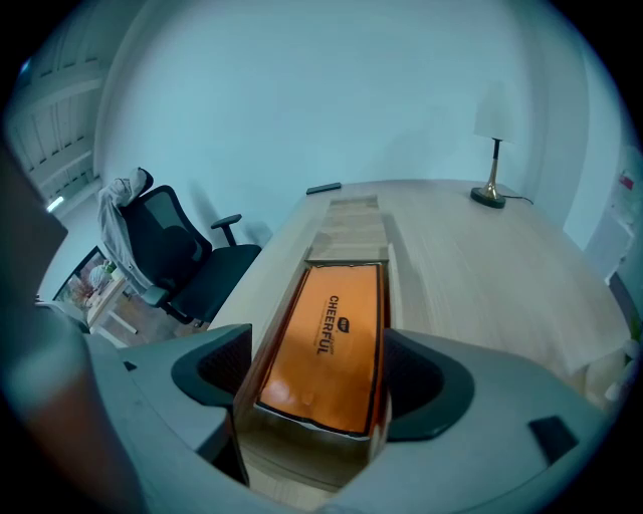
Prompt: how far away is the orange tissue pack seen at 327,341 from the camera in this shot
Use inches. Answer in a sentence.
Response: From the lens, the orange tissue pack seen at 327,341 is about 4.3 in away.

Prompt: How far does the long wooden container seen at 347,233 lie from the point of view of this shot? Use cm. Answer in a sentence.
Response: Relative to the camera, the long wooden container seen at 347,233 sits at a depth of 22.2 cm.

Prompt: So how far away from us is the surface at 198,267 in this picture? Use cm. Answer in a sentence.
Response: From where the picture was taken, the surface at 198,267 is about 90.5 cm away.

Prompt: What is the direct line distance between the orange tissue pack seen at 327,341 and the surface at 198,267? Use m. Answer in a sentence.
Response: The distance from the orange tissue pack seen at 327,341 to the surface at 198,267 is 1.177 m.

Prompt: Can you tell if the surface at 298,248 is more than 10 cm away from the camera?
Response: yes

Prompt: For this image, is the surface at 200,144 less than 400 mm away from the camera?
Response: no

